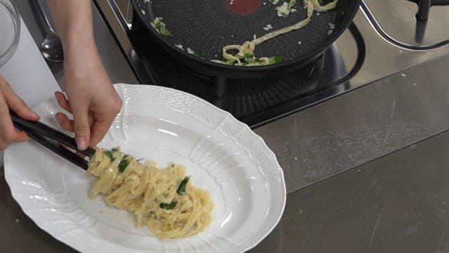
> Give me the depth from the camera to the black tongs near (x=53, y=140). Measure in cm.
153.6
